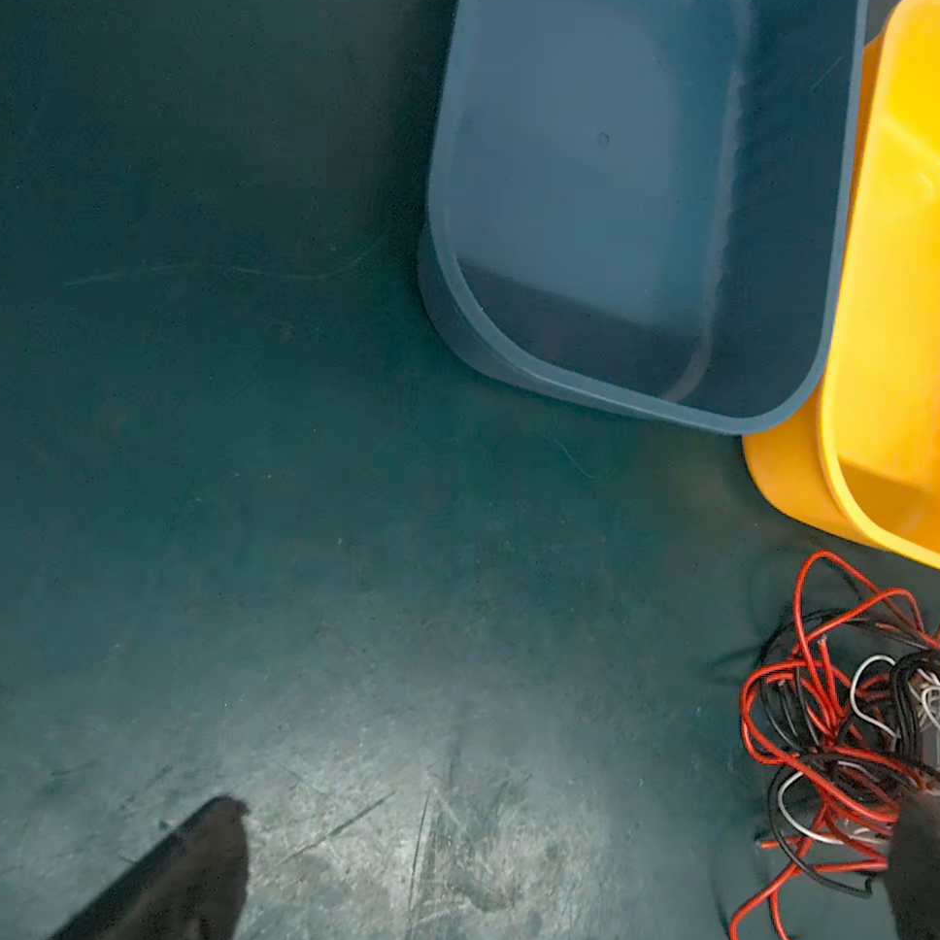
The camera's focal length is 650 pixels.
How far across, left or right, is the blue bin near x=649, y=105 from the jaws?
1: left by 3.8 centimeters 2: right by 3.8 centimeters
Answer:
2
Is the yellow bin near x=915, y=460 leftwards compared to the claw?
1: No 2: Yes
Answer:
1
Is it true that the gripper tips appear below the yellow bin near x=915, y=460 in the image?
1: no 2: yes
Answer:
2
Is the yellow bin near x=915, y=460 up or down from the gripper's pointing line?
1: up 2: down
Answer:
2
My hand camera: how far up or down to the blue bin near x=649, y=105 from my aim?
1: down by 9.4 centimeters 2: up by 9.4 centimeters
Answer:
2
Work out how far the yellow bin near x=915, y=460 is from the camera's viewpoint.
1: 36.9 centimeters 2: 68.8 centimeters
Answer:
1
